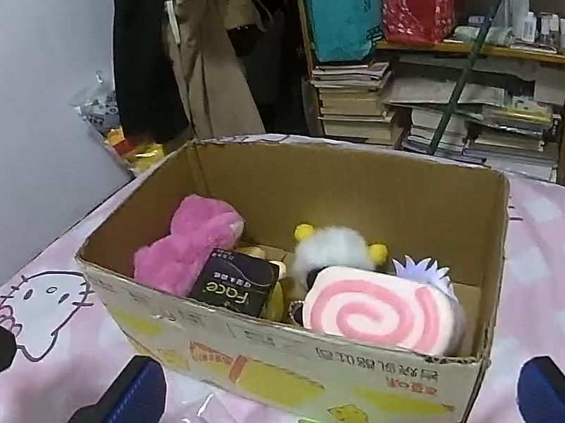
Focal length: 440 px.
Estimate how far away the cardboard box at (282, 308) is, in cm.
29.7
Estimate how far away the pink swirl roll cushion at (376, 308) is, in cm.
22.3
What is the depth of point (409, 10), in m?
0.925
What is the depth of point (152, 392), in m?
0.097
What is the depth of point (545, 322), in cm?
30.1
